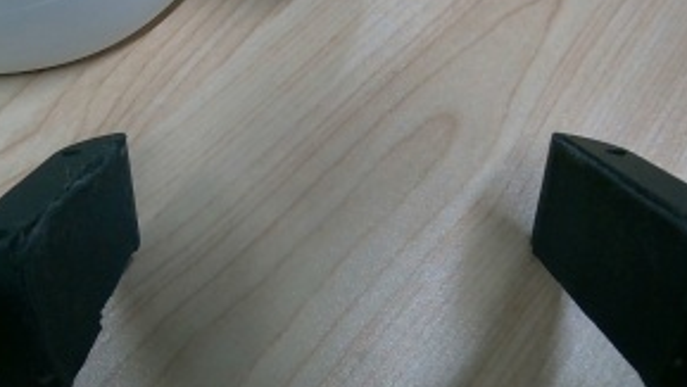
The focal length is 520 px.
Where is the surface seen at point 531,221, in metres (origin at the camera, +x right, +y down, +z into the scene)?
(0.038, 0.006, 0.109)

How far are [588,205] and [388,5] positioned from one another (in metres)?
0.070

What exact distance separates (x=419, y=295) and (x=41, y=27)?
0.092 m

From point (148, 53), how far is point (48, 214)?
6.3 centimetres

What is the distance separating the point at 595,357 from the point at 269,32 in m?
0.097

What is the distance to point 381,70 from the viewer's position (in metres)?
0.120

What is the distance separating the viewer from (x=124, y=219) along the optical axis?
86 millimetres

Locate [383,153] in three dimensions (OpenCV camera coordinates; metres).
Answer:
(0.008, -0.009, 0.112)

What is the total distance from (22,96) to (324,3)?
2.90 inches

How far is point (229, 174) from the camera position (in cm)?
10.6

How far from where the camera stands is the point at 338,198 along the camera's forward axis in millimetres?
107

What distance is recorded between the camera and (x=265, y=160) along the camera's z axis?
0.356 ft

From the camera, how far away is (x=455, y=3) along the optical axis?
0.130m

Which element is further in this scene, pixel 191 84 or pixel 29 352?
pixel 191 84

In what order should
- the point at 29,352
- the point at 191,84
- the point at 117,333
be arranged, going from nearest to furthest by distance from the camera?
the point at 29,352 < the point at 117,333 < the point at 191,84

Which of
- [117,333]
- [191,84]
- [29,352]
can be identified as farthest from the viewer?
[191,84]

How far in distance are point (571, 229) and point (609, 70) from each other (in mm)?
57

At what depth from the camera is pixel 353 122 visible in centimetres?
11.4

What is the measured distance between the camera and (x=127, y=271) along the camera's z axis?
0.096 m

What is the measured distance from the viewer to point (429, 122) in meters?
0.116

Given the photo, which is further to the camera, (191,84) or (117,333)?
(191,84)

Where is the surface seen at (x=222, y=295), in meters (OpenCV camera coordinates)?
(-0.023, 0.019, 0.097)

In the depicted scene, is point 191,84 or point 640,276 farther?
point 191,84
